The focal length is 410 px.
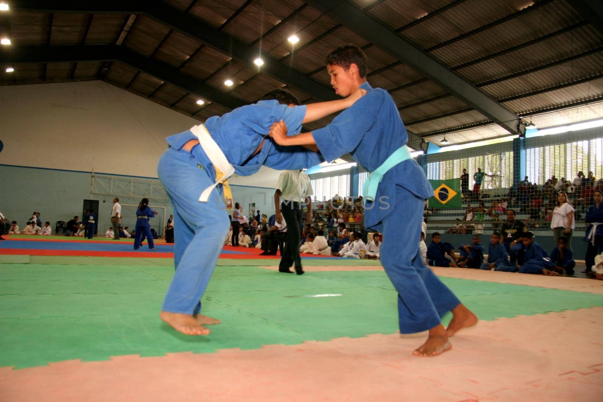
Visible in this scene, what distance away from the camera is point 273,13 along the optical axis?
1345 centimetres

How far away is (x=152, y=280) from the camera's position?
4.38m

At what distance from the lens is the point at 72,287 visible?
12.0ft

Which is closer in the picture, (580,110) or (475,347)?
(475,347)

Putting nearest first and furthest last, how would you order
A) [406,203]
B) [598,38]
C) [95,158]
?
[406,203] → [598,38] → [95,158]

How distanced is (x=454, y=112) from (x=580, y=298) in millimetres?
13945

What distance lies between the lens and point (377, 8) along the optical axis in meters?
12.0

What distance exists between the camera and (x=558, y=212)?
347 inches

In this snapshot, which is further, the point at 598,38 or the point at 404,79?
the point at 404,79

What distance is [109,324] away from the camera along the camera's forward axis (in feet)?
7.59

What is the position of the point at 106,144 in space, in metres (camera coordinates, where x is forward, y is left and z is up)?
(22.89, 10.80, 3.12)

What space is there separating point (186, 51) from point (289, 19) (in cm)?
612

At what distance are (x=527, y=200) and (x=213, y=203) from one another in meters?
13.7

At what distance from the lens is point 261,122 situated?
2135 mm

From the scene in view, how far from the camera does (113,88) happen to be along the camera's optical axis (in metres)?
23.1

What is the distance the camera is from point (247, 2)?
1338 cm

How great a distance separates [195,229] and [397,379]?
1199 millimetres

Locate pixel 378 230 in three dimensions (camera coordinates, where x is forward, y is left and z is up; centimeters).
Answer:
(241, -45, -17)

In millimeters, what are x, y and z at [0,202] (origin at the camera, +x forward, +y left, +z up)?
(20656, 15005, -75)

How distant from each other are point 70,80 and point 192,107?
6317mm

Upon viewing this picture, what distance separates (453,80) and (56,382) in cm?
1475

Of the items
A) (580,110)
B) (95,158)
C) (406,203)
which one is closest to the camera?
(406,203)

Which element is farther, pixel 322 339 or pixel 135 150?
pixel 135 150
